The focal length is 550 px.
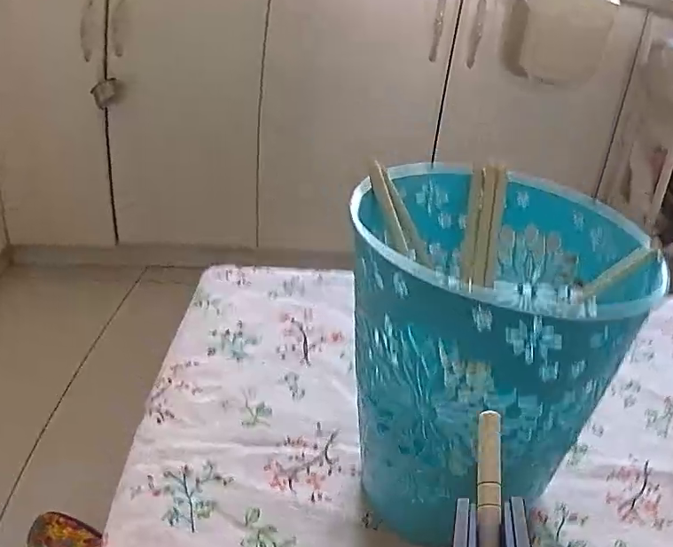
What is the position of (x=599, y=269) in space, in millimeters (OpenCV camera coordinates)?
(124, -5, 238)

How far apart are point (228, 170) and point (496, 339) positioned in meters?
1.10

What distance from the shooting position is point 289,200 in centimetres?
122.3

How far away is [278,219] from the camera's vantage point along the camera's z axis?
124.9cm

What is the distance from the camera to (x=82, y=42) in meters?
1.06

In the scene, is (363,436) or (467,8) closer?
(363,436)

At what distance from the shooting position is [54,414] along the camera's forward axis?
928 millimetres

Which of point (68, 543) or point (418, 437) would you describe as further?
point (68, 543)

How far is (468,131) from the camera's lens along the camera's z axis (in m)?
1.10

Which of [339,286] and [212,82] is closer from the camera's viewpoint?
[339,286]

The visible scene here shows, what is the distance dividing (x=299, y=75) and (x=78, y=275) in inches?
29.76

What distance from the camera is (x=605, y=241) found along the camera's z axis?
237 millimetres

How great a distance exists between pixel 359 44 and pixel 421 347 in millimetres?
977

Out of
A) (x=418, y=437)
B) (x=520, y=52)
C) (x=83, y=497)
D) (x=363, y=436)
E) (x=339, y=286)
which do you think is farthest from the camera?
(x=520, y=52)

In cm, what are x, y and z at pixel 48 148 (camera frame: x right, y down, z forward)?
(-72.3, -33.0, 119.3)

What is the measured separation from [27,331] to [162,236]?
1.309 ft

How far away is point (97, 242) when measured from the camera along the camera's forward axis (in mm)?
1317

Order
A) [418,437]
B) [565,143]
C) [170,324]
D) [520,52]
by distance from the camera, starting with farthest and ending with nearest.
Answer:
[170,324], [565,143], [520,52], [418,437]

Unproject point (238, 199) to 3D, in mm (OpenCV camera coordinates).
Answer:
(-226, -170, 1232)

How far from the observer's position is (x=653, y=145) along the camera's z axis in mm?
911

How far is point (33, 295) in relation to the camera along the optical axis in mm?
1261

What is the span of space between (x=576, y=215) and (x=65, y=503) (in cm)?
85.7

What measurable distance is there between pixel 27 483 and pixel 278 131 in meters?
0.83
